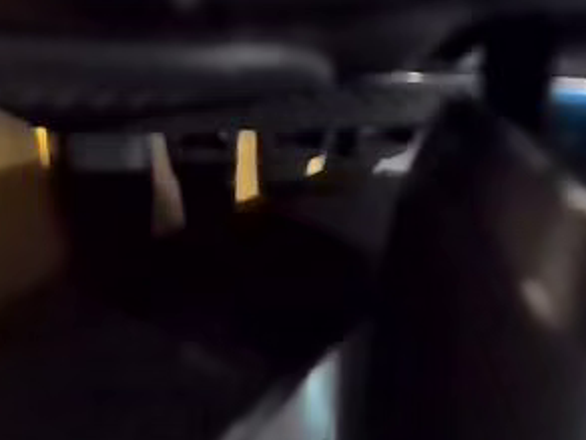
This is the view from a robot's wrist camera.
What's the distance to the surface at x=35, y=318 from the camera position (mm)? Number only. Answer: 67
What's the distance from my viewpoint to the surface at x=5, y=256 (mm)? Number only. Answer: 75
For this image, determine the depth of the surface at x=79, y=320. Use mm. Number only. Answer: 67
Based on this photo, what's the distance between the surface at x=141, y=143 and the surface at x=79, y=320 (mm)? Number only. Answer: 33
